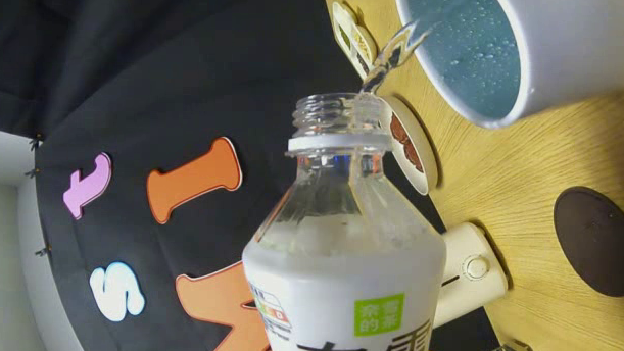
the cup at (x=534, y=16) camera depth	64 millimetres
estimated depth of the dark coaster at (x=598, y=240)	174 millimetres
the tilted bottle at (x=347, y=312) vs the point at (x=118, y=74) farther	the point at (x=118, y=74)
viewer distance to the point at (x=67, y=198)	1065 millimetres
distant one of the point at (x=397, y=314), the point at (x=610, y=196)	the point at (x=610, y=196)
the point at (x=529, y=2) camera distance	63 millimetres
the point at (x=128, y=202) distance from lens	935 millimetres
